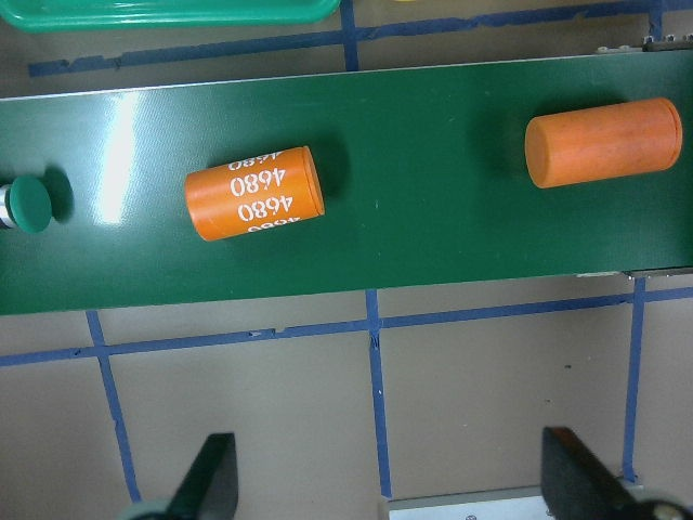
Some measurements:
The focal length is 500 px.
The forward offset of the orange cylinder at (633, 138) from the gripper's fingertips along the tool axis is 16.2 cm.
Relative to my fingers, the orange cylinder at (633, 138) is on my right.
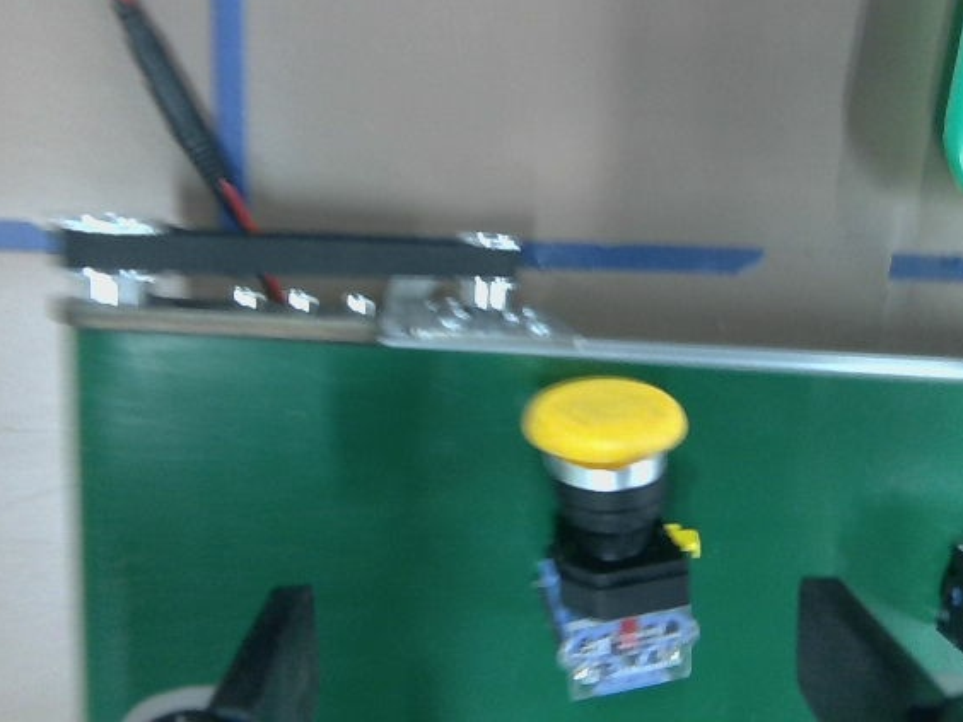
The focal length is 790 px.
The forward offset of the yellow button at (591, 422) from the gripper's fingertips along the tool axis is 5.1 cm.
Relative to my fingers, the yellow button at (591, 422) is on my right.
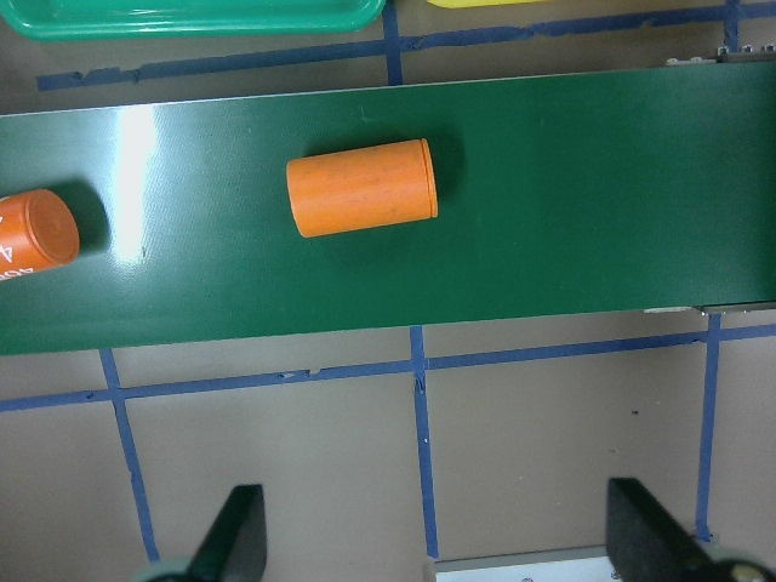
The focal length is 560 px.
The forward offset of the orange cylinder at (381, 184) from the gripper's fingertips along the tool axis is 16.8 cm.
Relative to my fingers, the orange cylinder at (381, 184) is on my left.
